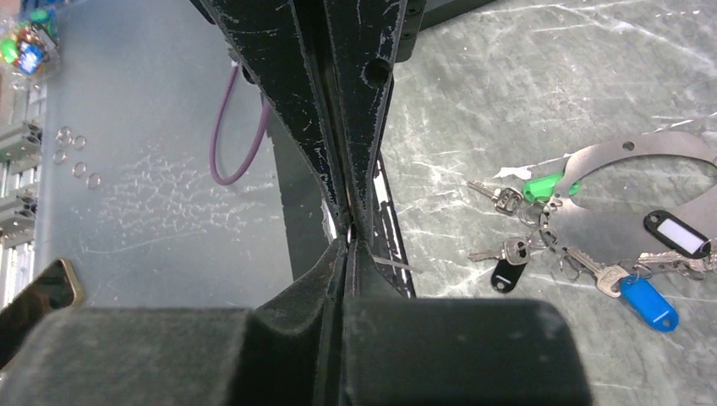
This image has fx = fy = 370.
Input: When handing tools across in bottom-to-top image order, which of the blue-tagged key seen at (641, 295) or the green-tagged key seen at (539, 188) passes over first?
Output: The blue-tagged key.
Input: Which side edge, left or right, could the small silver metal key seen at (506, 198) reach with the shorter sideways trip?
Output: Right.
Input: Moving a pointer rightward across the image, is the blue-tagged key seen at (641, 295) reached after the small silver metal key seen at (506, 198)?
Output: Yes.
Input: Reading the picture as a north-up map, is the blue-tagged key seen at (641, 295) further north than the small silver metal key seen at (506, 198)?
Output: No.
